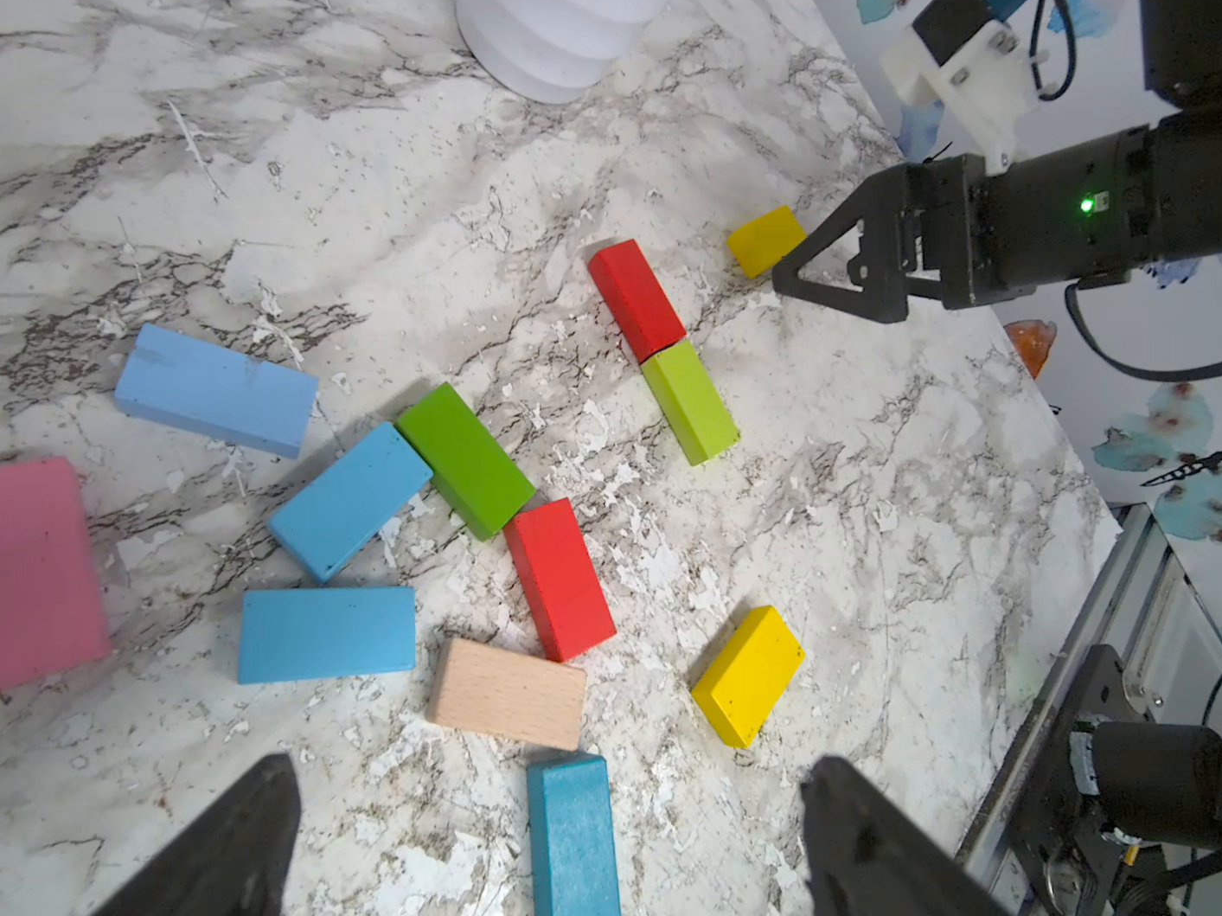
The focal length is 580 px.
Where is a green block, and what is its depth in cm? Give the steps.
Pixel: (463, 458)
Opposite edges: (416, 404), (511, 519)
Size in pixels = √((511 − 416)² + (519 − 404)²) = 149 px
True size ≈ 6.0 cm
Distance = focal length × true size / size in pixels = 580 × 6.0 / 149 = 23.4 cm
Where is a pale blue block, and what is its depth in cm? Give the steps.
Pixel: (217, 388)
Opposite edges: (204, 434), (230, 350)
Size in pixels = √((230 − 204)² + (434 − 350)²) = 88 px
True size ≈ 3.0 cm
Distance = focal length × true size / size in pixels = 580 × 3.0 / 88 = 19.8 cm
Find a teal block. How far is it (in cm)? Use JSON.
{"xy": [572, 855], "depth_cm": 21.9}
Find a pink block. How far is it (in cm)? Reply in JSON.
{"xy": [23, 569], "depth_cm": 17.1}
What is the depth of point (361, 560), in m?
0.229
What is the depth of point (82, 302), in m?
0.212
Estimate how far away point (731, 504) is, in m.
0.324
